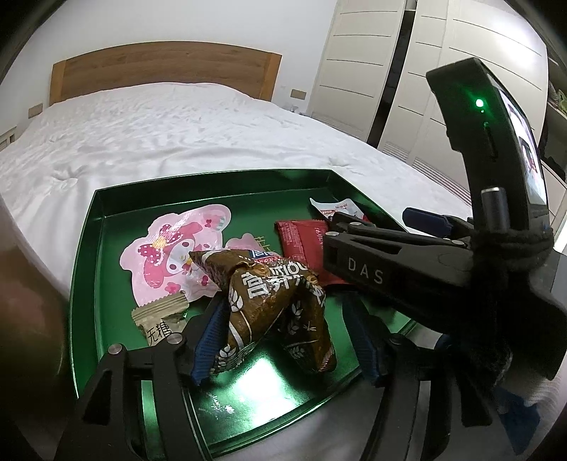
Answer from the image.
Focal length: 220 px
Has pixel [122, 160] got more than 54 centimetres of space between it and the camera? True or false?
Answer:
False
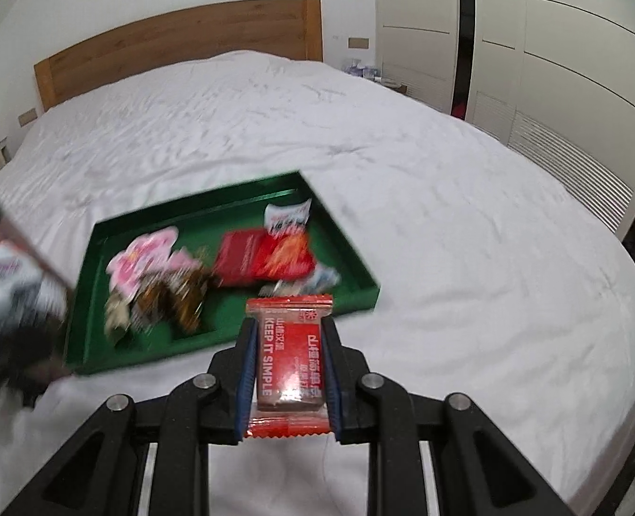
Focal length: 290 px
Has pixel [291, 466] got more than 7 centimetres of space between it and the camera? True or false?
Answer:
True
